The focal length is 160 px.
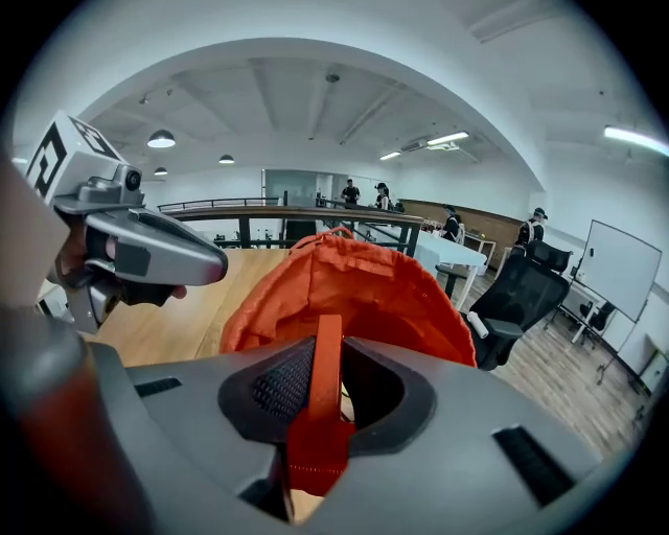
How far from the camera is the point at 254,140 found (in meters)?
4.84

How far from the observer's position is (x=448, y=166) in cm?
391.0

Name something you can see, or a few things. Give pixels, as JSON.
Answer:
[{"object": "flat orange strap", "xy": [325, 392]}]

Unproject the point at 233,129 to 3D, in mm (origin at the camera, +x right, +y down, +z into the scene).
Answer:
(-3369, -4686, 4023)

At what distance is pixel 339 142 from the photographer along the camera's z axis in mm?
5663

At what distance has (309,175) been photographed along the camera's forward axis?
633.5 centimetres

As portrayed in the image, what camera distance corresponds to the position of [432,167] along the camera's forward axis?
452.8cm

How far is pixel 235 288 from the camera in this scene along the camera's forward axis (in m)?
0.52

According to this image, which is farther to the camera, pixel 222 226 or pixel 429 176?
pixel 222 226

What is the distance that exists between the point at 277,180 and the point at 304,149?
1.70 meters

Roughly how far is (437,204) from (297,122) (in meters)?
5.52

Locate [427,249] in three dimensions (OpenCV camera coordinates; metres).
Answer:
(0.900, -0.121, 1.321)

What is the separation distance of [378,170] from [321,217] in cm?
706.4

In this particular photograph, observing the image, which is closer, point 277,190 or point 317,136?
point 317,136

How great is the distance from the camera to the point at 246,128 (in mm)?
4148

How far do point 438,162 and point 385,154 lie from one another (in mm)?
2355

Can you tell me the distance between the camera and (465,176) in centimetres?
344.2

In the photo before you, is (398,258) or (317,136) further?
(317,136)
